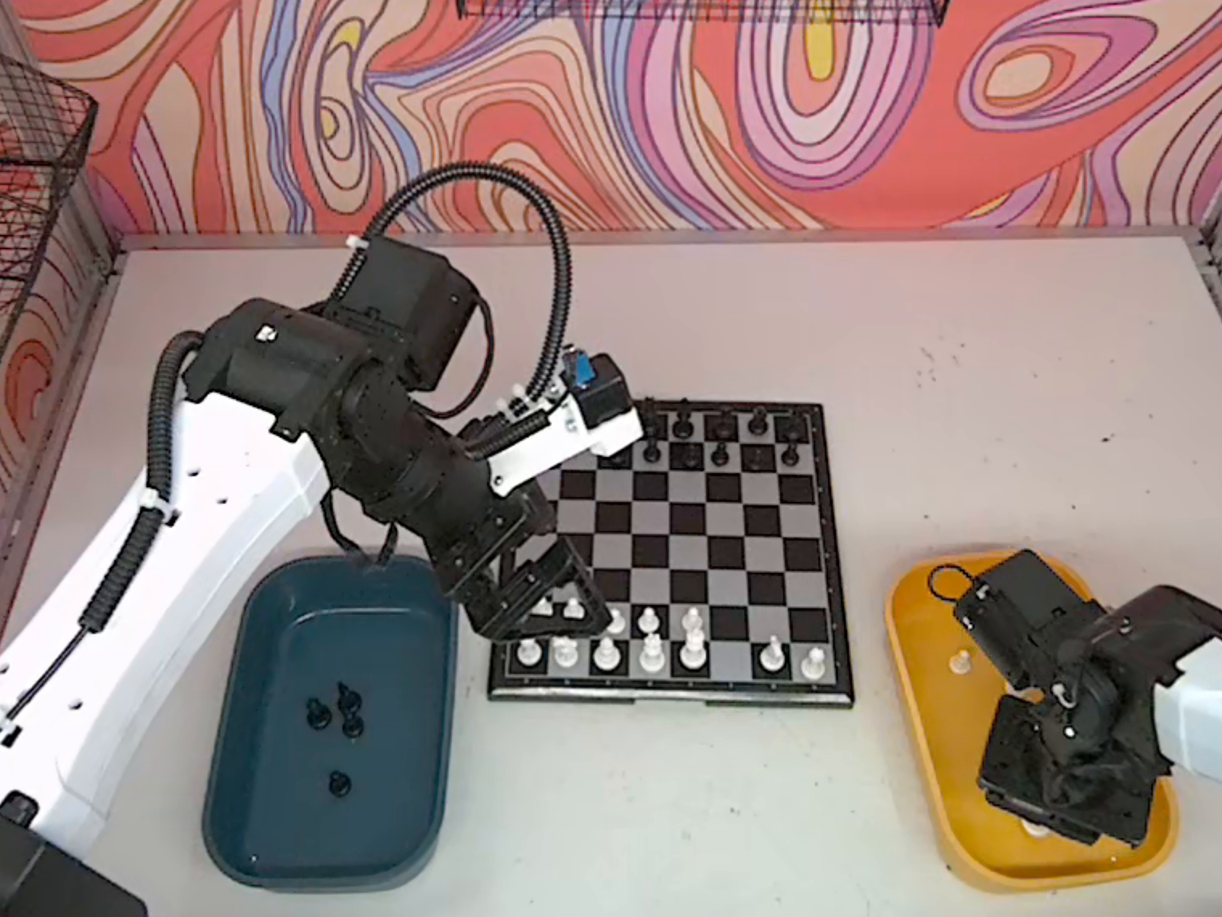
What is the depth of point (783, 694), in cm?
90.8
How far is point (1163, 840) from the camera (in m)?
0.792
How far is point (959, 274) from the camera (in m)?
1.270
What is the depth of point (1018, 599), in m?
0.700
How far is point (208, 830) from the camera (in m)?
0.790
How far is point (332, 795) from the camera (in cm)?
86.3
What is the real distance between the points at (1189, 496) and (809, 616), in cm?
37.7
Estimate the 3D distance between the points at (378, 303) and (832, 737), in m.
0.526
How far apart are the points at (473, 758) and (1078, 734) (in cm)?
46.0
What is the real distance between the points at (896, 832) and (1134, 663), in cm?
32.7
